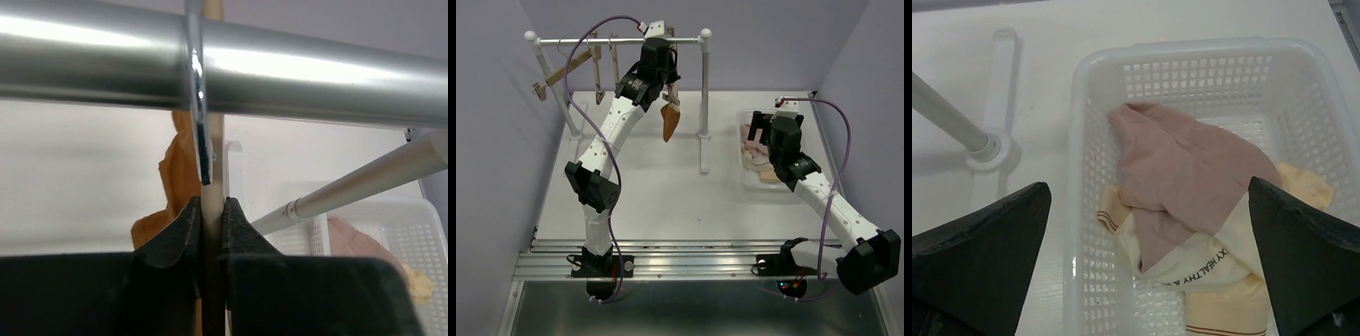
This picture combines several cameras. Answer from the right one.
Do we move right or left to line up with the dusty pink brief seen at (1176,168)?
Right
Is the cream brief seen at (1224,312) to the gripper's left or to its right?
Right
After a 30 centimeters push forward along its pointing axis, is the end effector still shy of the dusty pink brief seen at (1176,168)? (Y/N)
N
